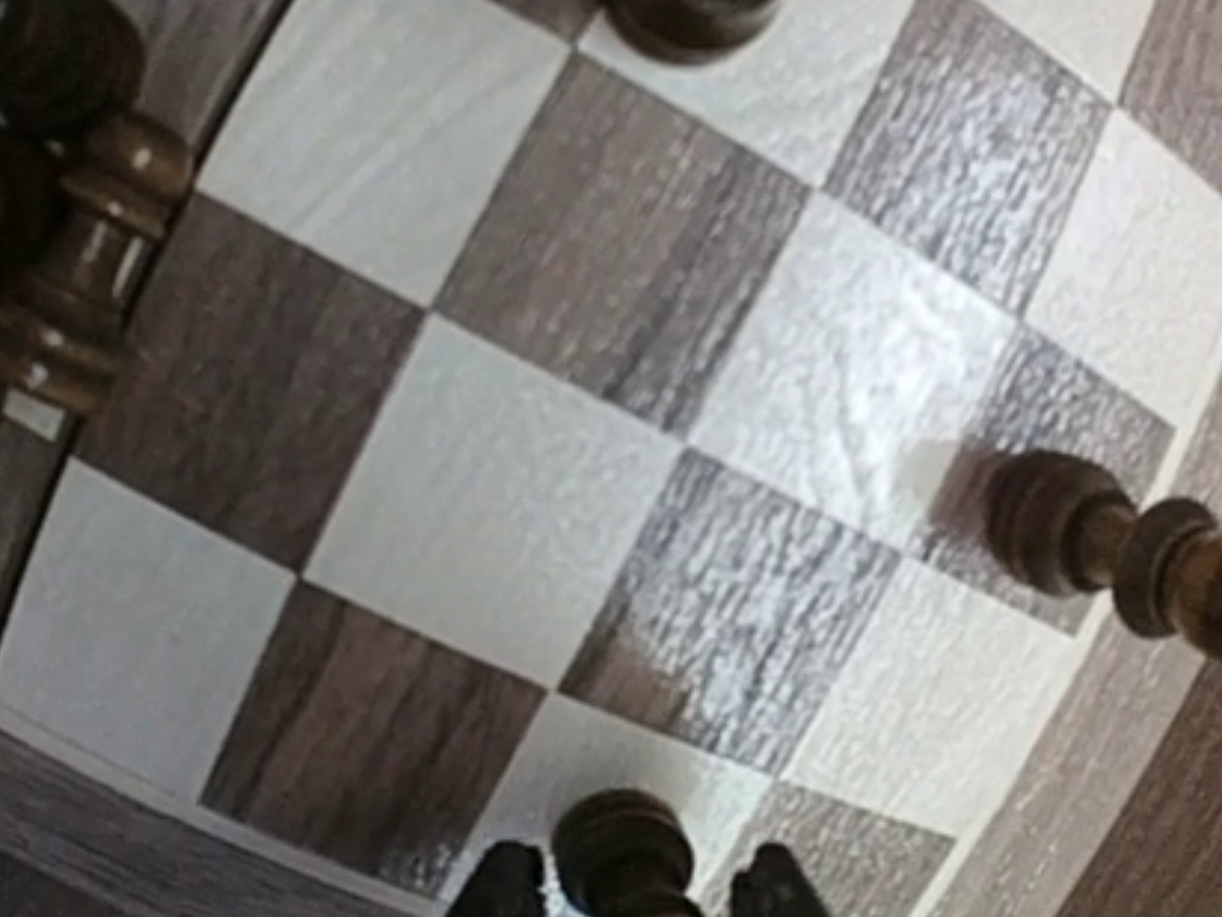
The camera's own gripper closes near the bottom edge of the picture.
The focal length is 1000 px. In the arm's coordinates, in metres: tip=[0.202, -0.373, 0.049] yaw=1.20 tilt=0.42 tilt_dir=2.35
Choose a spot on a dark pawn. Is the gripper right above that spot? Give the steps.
Dark pawn: pixel (624, 859)
Going straight down, the gripper lands at: (640, 887)
Offset right in the image ~ -0.001 m
Offset up in the image ~ 0.001 m
Image right, in the arm's axes = (cos(yaw), sin(yaw)) = (cos(1.20), sin(1.20)) = (0.362, 0.932)
Image up, in the arm's axes = (-sin(yaw), cos(yaw)) = (-0.932, 0.362)
Move = offset right * image right + offset up * image up = -0.001 * (0.362, 0.932) + 0.001 * (-0.932, 0.362) = (-0.001, -0.001) m
Target = tip + move = (0.202, -0.373) + (-0.001, -0.001) = (0.201, -0.374) m
Length of the move = sqrt((-0.001)**2 + (-0.001)**2) = 0.001 m
Lined up (within 0.02 m)? 0.001 < 0.02, so yes
